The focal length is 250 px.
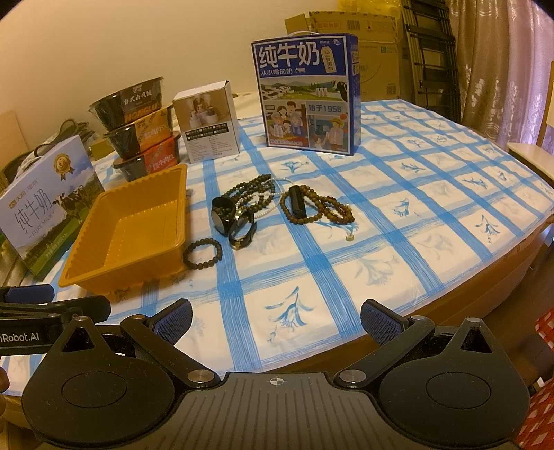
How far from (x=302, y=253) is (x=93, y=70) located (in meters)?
1.474

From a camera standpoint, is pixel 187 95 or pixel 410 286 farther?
pixel 187 95

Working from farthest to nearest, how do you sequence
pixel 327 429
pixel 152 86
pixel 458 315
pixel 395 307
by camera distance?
pixel 152 86, pixel 458 315, pixel 395 307, pixel 327 429

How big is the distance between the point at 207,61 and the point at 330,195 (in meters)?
1.178

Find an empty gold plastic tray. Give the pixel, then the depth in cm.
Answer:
(87, 249), 35.2 cm

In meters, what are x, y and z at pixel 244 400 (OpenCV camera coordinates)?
(-0.007, 0.036, 0.049)

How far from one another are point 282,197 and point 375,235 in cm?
17.5

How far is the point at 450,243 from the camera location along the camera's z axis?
12.29 inches

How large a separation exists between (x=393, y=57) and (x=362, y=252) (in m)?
0.999

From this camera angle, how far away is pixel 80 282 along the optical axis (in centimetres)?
28.3

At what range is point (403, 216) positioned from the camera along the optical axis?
371 mm

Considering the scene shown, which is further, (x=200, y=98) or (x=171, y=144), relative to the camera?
(x=171, y=144)

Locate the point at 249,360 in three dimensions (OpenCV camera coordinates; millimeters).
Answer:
(-27, 123, 240)

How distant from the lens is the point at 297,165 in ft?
1.758

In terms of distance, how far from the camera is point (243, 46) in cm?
109.1

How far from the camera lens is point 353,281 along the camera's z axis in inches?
11.61

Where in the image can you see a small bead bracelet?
(202, 252)

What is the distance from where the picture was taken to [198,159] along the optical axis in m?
0.630

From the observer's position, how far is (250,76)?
3.980ft

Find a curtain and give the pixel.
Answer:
(502,63)
